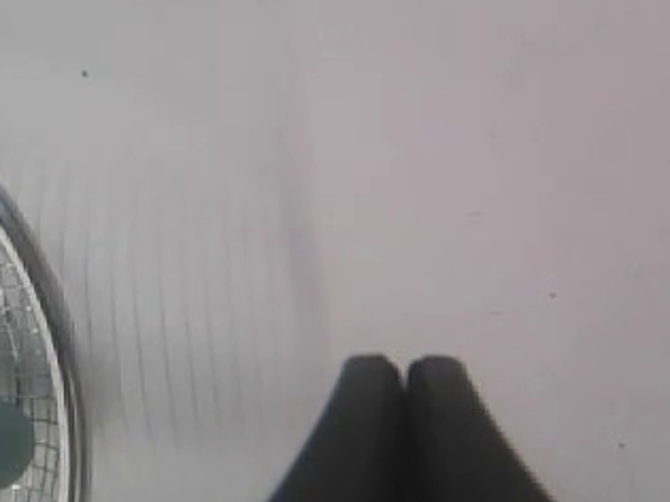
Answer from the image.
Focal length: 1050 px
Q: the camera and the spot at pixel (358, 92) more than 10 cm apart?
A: Yes.
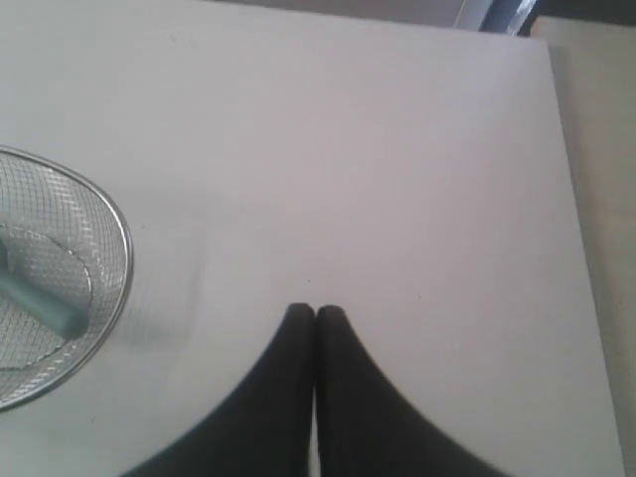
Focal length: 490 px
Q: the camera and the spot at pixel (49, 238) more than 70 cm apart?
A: No.
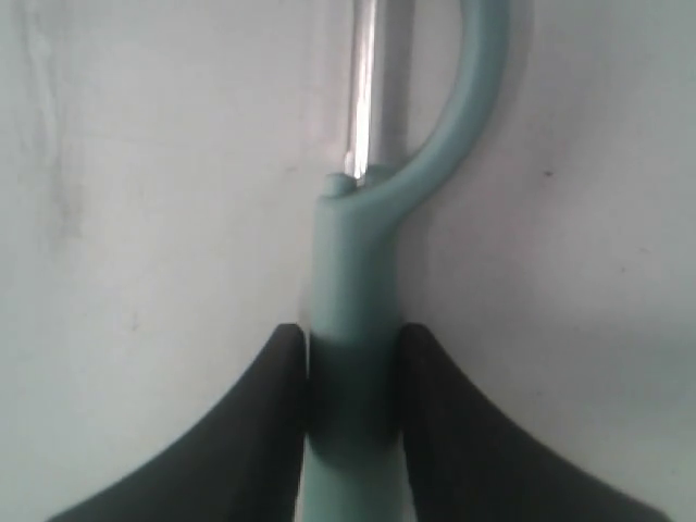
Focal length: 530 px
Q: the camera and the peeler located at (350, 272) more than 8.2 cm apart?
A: Yes.
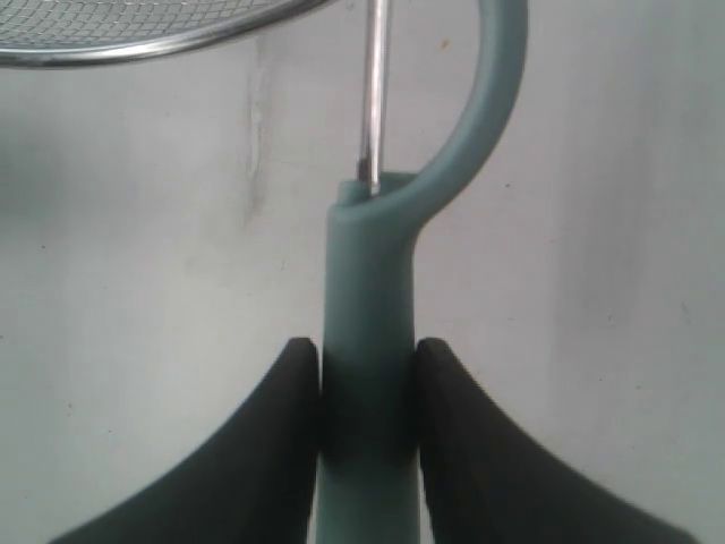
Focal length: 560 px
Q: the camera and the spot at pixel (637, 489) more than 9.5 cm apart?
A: Yes.
